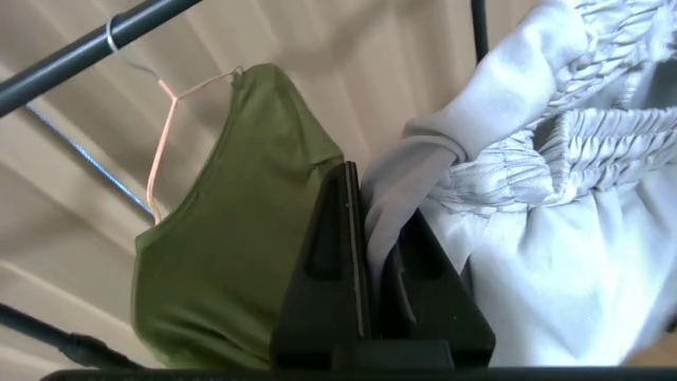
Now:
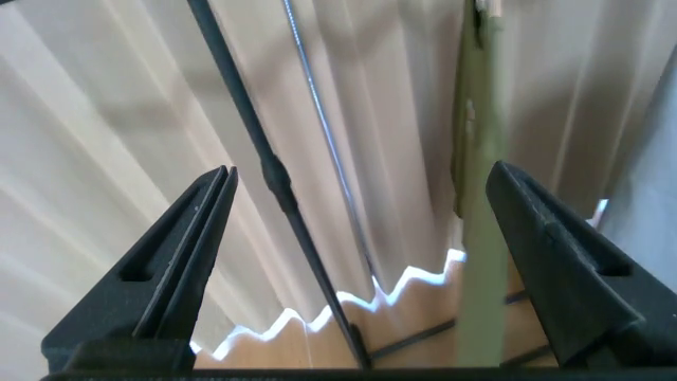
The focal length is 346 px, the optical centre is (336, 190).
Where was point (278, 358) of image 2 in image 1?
out of view
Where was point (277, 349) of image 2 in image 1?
out of view
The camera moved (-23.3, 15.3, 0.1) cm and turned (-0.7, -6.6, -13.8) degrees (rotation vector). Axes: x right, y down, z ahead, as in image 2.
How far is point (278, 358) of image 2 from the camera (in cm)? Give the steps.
Match in image 1: out of view, so can't triangulate
Estimated depth ≈ 106.9 cm
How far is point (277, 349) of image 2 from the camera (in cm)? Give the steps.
Match in image 1: out of view, so can't triangulate
Estimated depth ≈ 107.8 cm
